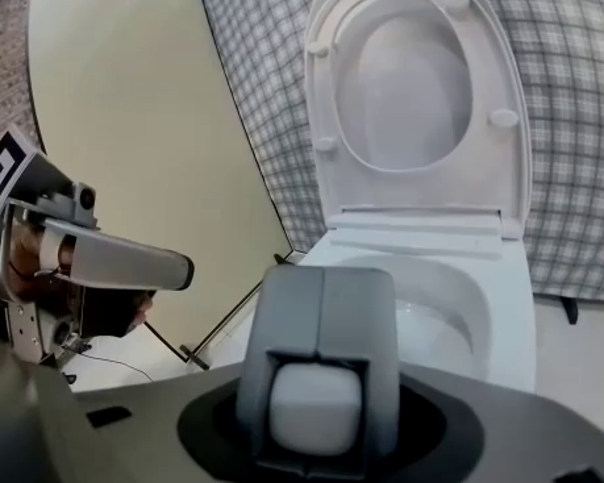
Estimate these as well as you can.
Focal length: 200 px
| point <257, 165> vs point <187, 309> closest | point <187, 309> |
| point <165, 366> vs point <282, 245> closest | point <165, 366> |
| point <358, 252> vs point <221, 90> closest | point <358, 252> |
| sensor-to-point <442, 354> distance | 10 inches |
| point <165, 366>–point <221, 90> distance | 57 inches |
